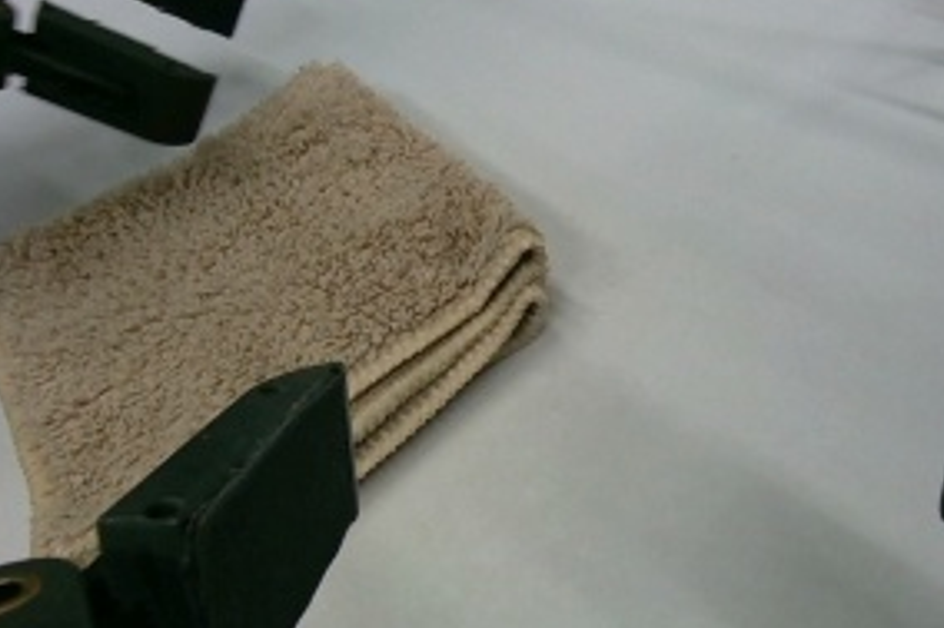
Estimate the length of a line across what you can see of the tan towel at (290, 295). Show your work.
Real size ≈ 12.9 cm
Opposite edges: (19, 445), (491, 186)
Size in the image = √((491 − 19)² + (445 − 186)²) = 538 px
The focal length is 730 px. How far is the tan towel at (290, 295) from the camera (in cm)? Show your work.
Distance = focal length × real size ÷ size in the image = 730 × 12.9 ÷ 538 = 17.5 cm
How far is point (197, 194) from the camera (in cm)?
21.3
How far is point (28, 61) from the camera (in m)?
0.176
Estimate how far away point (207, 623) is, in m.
0.063
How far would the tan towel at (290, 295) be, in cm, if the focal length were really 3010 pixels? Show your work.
Distance = focal length × real size ÷ size in the image = 3010 × 12.9 ÷ 538 = 72.2 cm
